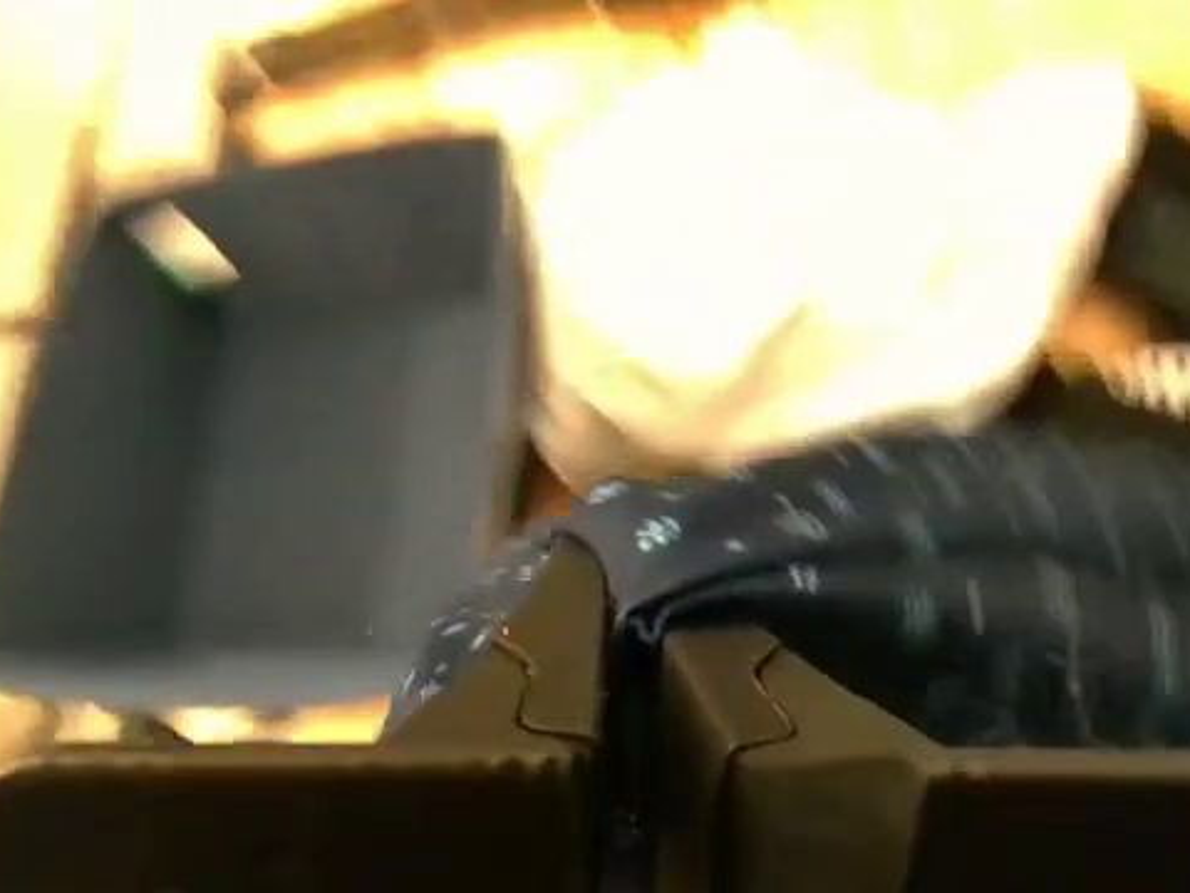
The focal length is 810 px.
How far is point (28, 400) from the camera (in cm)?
42.7
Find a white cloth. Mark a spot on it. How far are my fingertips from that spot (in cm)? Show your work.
Where the fingertips would meet: at (611, 595), depth: about 11.0 cm
White cloth: at (819, 236), depth: about 37.2 cm
Forward = object depth - fingertip depth = 37.2 - 11.0 = 26.2 cm
Right of the fingertips: about 12.1 cm
Down from the fingertips: about -12.0 cm
Distance = sqrt(forward^2 + right^2 + down^2) = sqrt(26.2^2 + 12.1^2 + (-12.0)^2) = 31.3 cm
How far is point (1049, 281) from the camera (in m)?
0.352
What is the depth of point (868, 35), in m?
0.493
